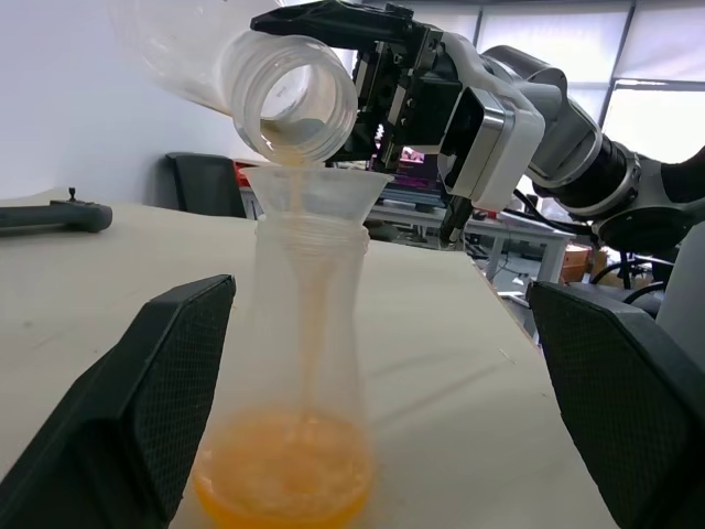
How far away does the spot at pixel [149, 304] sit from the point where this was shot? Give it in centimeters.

approximately 7.6 centimeters

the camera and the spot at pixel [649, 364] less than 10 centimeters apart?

yes

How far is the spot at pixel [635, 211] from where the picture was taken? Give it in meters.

approximately 0.317 meters

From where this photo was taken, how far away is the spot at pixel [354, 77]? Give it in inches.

approximately 8.7 inches

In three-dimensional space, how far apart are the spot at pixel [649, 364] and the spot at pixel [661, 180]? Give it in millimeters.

approximately 323 millimeters

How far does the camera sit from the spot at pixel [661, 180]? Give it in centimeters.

approximately 31.6 centimeters

